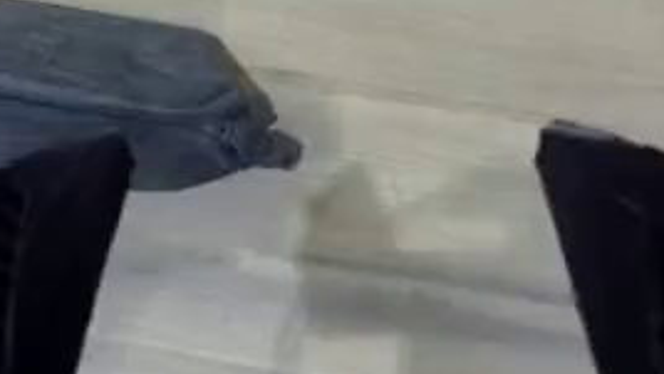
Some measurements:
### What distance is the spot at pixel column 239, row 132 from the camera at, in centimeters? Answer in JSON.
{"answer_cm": 42.5}

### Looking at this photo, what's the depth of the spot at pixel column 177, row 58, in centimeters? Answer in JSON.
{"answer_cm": 42.3}

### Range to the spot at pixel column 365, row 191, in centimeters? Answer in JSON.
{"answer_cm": 46.8}

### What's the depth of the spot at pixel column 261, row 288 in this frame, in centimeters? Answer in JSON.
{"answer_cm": 47.1}

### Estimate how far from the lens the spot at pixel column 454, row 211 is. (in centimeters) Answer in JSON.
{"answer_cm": 46.5}

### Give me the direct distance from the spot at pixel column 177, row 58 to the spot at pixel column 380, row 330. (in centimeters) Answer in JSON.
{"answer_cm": 17.0}

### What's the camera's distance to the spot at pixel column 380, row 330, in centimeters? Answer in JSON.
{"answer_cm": 46.7}

